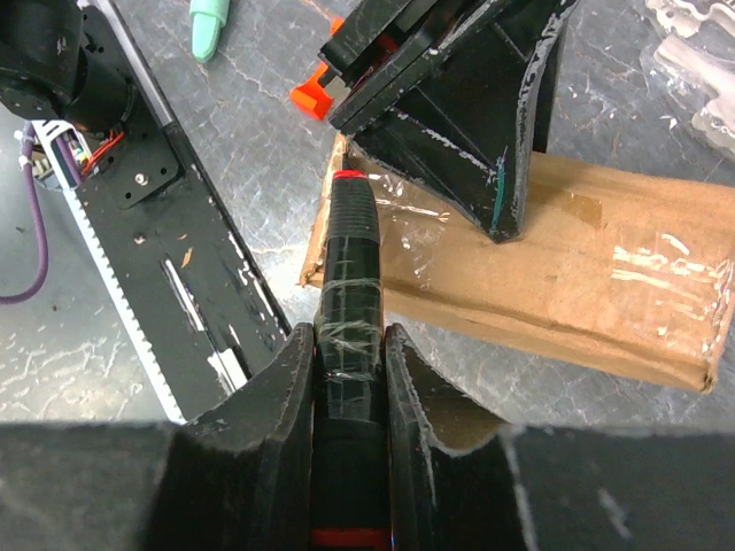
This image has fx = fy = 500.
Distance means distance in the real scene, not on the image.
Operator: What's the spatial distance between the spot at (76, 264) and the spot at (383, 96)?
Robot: 0.408 m
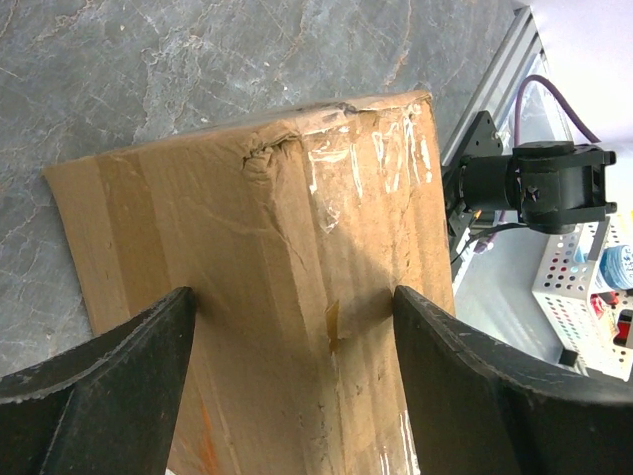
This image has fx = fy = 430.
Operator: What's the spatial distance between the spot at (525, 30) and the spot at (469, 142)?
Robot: 0.241 m
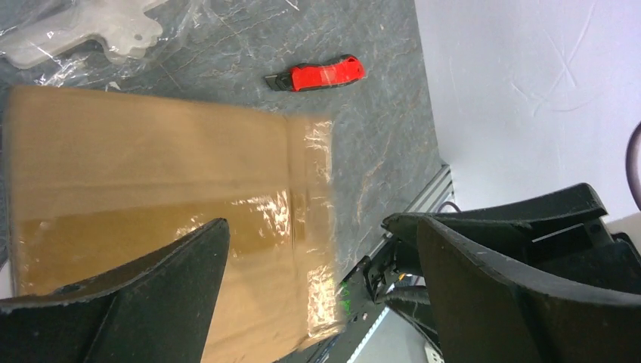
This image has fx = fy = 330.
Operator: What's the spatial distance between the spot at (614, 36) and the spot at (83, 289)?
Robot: 0.732 m
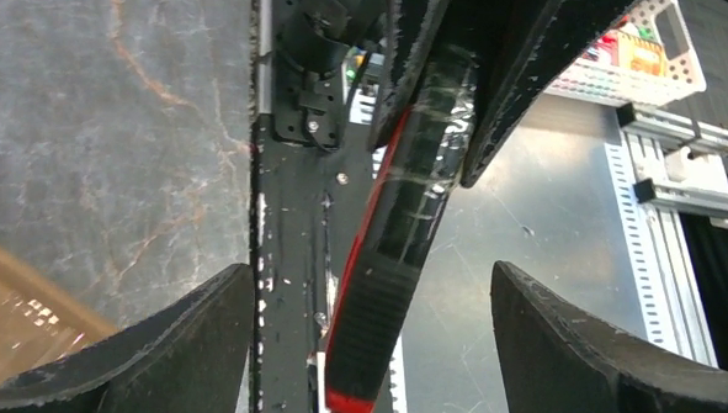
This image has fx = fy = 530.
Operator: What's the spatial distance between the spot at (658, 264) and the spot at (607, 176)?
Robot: 0.127 m
